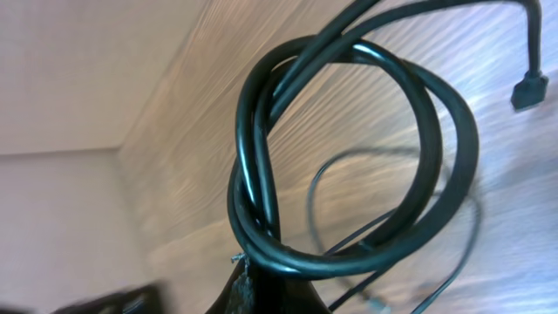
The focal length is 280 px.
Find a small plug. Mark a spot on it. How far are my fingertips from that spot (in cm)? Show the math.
Where the fingertips would meet: pixel (276, 259), depth ≈ 9.5 cm
Small plug: pixel (529, 90), depth ≈ 23.3 cm
Forward = object depth − fingertip depth = 23.3 − 9.5 = 13.8 cm
Right of the fingertips ≈ 21.0 cm
Down from the fingertips ≈ -8.9 cm
Straight-line distance = √(forward² + right² + down²) = √(13.8² + 21.0² + (-8.9)²) = 26.7 cm
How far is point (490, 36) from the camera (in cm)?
24.6
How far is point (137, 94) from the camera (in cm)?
72.5
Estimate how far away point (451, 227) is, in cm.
28.8
